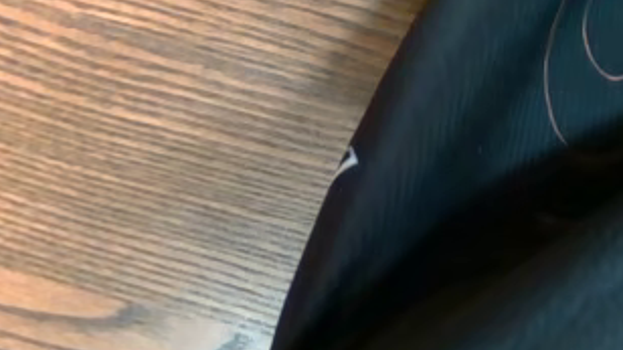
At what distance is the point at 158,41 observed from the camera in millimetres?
200

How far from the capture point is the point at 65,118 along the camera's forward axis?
0.684 ft

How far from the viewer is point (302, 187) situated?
204 millimetres

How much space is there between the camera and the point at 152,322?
0.221m

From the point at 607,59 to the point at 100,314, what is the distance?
7.00 inches

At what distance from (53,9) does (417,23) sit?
0.360ft

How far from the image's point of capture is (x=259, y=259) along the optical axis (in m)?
0.211

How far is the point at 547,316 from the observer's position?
16.3 cm

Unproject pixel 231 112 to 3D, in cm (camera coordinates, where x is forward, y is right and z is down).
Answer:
(20.1, -2.4, -1.9)

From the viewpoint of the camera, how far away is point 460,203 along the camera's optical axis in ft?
0.605

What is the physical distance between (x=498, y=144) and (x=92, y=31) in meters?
0.125

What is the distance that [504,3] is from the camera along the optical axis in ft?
0.576

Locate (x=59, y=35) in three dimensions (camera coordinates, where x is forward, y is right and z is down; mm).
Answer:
(203, -77, -43)

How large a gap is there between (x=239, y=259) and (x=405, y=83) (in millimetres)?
79

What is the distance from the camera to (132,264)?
8.53 inches

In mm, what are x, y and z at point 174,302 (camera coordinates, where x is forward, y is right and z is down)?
(218, -46, 43)

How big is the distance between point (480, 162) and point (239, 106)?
7.3cm

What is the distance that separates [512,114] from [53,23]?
139mm
